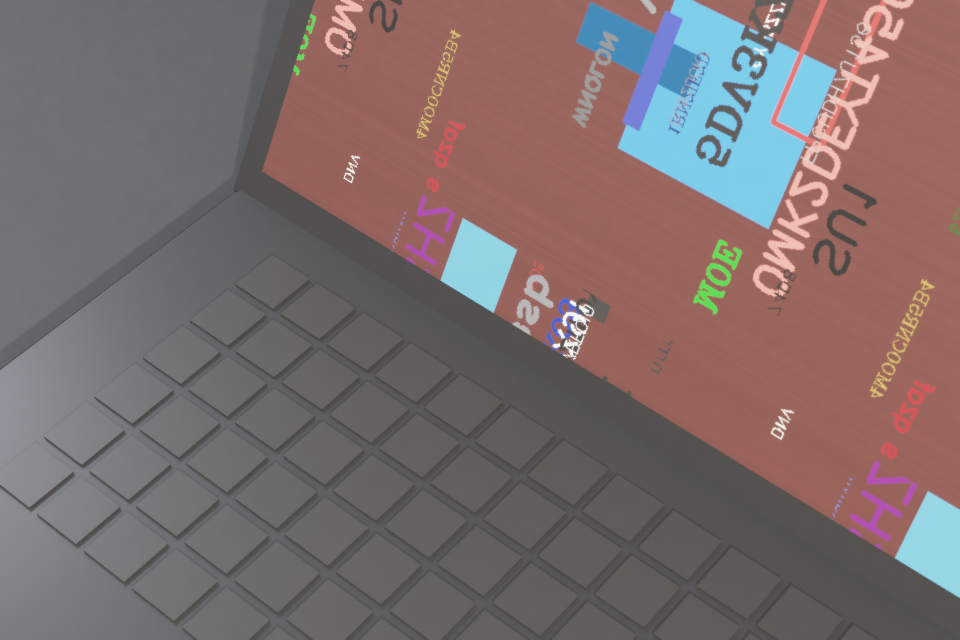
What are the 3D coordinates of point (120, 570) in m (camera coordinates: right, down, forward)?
(-0.095, 0.066, 0.487)

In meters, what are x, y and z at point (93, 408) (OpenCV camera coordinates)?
(-0.110, 0.025, 0.524)

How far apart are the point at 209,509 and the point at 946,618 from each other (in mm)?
197

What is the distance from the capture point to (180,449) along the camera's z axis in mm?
514

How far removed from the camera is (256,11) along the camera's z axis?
665mm

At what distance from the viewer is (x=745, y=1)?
478 mm

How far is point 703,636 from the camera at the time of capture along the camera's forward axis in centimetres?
47.1

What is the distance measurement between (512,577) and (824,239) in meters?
0.12

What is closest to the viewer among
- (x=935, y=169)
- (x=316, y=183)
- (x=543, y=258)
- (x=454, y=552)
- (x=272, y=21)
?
(x=935, y=169)

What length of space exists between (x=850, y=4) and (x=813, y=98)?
0.03 metres

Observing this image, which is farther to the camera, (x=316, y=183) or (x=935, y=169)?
(x=316, y=183)

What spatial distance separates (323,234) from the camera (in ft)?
1.87

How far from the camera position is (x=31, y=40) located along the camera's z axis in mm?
655

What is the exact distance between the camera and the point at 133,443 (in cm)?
51.6

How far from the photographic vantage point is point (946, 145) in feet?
1.49

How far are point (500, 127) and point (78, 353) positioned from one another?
141 mm

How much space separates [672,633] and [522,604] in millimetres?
39

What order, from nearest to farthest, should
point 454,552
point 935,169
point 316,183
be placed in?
point 935,169, point 454,552, point 316,183

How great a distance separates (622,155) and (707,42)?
0.04 m

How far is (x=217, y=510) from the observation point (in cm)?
50.1

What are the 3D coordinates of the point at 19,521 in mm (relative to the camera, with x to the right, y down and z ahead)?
(-125, 55, 499)

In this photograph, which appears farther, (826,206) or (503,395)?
(503,395)

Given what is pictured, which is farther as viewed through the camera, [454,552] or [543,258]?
[543,258]
